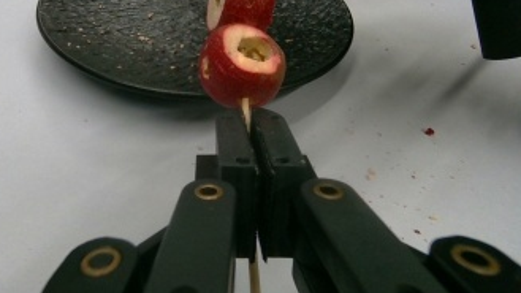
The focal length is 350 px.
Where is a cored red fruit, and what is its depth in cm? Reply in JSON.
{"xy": [241, 57], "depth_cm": 9.9}
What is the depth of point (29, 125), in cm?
17.5
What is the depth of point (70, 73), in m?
0.206
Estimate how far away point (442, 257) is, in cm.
5.4
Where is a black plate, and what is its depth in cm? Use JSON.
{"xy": [121, 13], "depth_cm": 23.8}
